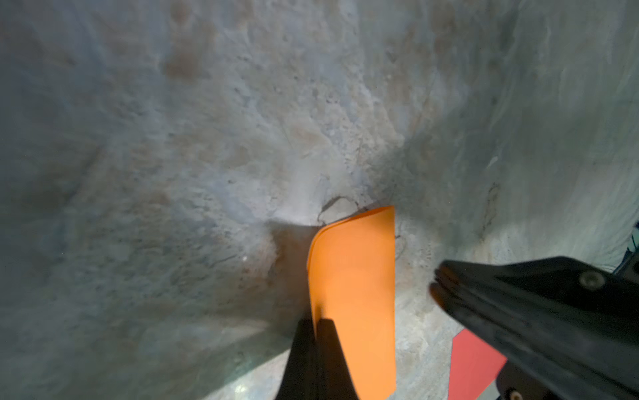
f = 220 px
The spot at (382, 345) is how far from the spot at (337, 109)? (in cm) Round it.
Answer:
12 centimeters
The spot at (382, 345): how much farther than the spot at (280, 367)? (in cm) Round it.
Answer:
3 centimeters
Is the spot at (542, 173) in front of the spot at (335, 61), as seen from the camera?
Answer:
nope
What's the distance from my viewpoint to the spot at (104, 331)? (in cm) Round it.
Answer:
6 centimeters
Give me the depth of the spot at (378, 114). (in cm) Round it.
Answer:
9 centimeters
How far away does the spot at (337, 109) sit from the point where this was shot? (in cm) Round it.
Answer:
8 centimeters
